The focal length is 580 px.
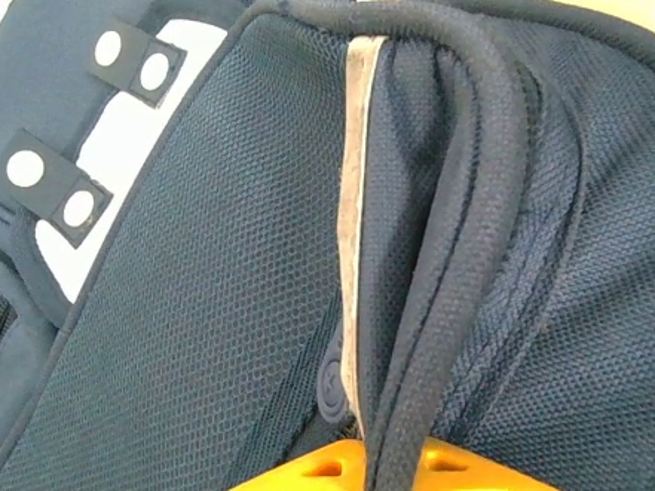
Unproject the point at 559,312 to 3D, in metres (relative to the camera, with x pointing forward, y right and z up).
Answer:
(0.097, 0.040, -0.011)

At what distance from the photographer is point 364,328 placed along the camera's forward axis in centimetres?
8.8

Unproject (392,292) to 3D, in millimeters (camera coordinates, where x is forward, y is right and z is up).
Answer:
(90, 10, -7)

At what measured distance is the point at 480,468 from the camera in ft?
0.25

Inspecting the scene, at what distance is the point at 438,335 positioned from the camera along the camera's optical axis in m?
0.07

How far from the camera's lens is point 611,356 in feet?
0.31

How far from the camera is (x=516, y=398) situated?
3.82 inches

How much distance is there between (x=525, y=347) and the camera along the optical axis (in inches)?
3.81

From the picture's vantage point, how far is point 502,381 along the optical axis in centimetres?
9.7

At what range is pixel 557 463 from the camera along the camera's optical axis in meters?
0.10

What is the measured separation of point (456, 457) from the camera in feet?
0.26
